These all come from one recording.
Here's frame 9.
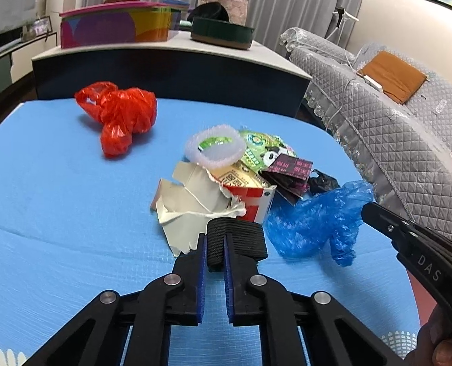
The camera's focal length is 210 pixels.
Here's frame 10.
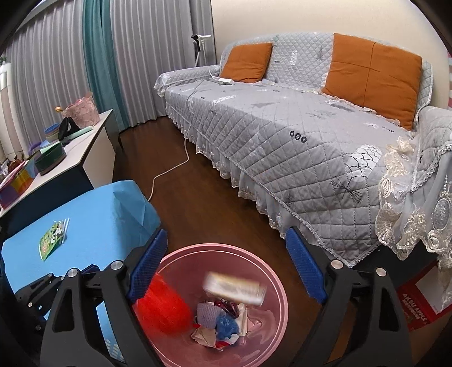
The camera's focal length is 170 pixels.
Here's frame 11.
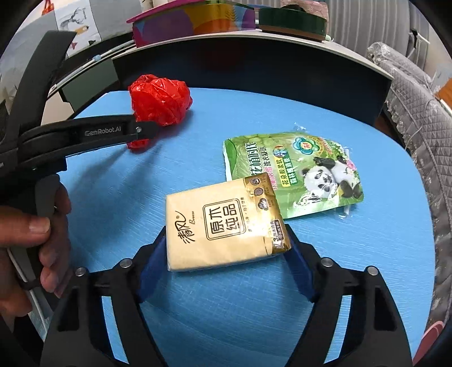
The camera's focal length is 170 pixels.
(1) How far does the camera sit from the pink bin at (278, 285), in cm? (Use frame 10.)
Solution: The depth is 23.1 cm.
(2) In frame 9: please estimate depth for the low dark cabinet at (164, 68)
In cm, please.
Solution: It's about 31.6 cm away.
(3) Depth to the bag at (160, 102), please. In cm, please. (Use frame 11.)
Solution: Estimated at 16.0 cm.
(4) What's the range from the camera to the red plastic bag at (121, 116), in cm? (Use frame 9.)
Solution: 20.7 cm.
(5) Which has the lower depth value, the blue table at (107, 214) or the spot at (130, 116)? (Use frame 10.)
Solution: The blue table at (107, 214) sits closer.
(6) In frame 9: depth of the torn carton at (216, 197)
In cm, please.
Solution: Roughly 14.9 cm from the viewpoint.
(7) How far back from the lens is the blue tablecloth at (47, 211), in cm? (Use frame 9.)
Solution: The depth is 14.9 cm.
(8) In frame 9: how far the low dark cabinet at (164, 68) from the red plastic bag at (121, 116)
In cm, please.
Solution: Best guess: 16.6 cm.
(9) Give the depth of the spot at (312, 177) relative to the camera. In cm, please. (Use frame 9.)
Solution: I'd estimate 25.2 cm.
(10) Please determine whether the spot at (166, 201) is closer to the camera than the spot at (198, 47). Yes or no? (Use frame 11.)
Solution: yes
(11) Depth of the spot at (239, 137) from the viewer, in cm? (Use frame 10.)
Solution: Its depth is about 57.6 cm.
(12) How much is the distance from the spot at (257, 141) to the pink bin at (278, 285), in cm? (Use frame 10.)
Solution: Straight line: 38.3 cm.
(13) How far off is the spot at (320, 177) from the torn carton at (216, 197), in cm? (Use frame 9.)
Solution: 17.5 cm or so.
